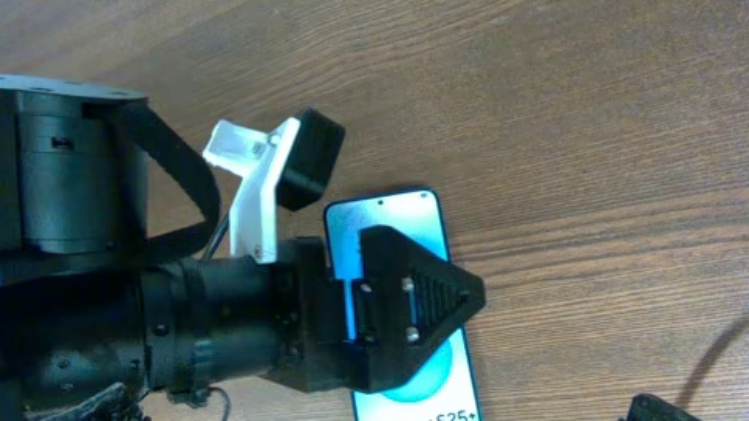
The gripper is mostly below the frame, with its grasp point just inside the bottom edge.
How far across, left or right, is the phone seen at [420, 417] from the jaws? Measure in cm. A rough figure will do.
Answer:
Right: 2 centimeters
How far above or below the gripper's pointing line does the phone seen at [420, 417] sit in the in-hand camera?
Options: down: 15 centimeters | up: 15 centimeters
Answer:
down: 15 centimeters
